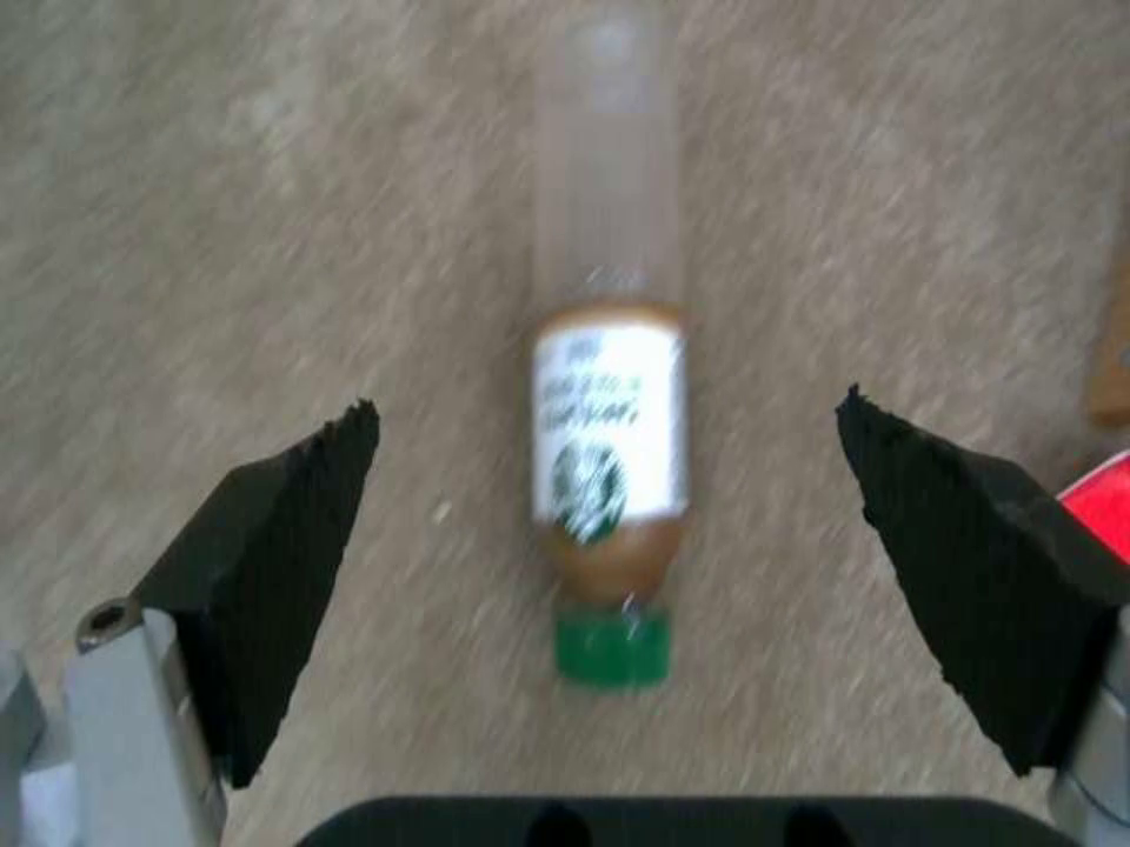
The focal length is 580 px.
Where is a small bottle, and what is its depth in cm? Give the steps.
Position in the image: (610, 374)
Edge pixels: (533, 345), (684, 345)
Size in pixels = 684 - 533 = 151 px
Actual size ≈ 4.9 cm
Depth = focal length · actual size / size in pixels = 580 · 4.9 / 151 = 18.8 cm
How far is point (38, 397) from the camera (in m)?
0.202
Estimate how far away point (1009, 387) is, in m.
0.254
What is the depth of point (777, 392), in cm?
23.9
